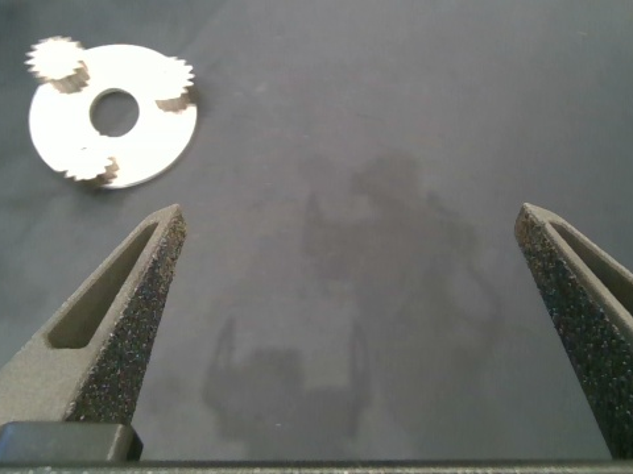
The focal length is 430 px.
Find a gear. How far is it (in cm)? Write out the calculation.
Pixel: (57, 54)
Edges: (51, 37), (62, 93)
Size in pixels = √((62 − 51)² + (93 − 37)²) = 57 px
Physical size ≈ 4.8 cm
Depth = focal length × physical size ÷ size in pixels = 430 × 4.8 ÷ 57 = 36.2 cm
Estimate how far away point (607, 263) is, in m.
0.097
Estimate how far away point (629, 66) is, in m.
0.438
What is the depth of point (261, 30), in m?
0.417
